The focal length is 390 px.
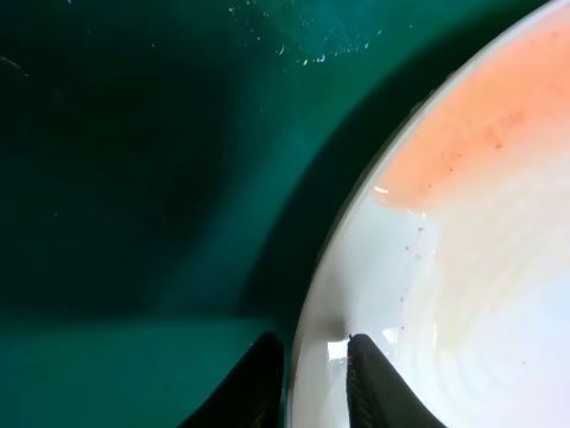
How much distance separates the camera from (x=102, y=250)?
3.42 inches

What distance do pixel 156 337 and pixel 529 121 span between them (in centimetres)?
10.9

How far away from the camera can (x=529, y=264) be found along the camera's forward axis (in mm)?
110

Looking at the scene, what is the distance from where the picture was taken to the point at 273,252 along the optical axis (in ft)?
0.315

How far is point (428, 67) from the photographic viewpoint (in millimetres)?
90

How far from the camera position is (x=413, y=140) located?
0.299ft

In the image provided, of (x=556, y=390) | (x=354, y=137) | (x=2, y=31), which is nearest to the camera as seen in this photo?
(x=2, y=31)

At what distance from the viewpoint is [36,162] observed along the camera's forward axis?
78 millimetres

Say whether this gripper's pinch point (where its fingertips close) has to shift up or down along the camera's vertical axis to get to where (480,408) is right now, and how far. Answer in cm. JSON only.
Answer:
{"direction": "down", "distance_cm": 3.1}

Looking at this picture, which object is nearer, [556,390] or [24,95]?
[24,95]

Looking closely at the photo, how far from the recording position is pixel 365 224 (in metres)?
0.096

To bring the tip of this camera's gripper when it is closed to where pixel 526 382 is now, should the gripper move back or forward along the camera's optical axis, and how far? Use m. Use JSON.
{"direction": "forward", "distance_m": 0.031}

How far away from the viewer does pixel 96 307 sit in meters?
0.092

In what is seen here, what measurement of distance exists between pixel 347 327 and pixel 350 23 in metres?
0.074

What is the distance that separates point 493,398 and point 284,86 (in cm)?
12.1

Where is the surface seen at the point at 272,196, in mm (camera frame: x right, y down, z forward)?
(-3, -4, 92)

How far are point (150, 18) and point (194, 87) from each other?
0.014 meters

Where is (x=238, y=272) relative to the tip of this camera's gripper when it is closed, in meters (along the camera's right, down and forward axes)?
(-0.018, -0.020, 0.000)

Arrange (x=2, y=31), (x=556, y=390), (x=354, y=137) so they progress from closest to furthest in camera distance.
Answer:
(x=2, y=31) → (x=354, y=137) → (x=556, y=390)

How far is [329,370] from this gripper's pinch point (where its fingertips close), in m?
0.015

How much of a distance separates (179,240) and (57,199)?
2.5cm

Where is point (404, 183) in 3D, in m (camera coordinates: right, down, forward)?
(0.030, -0.008, 0.094)

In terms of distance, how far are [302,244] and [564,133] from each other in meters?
0.076

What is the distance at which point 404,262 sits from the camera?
101mm

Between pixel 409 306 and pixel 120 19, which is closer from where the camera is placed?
pixel 120 19

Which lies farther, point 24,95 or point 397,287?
point 397,287

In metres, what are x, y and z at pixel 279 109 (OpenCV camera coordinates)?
(-0.001, -0.023, 0.084)
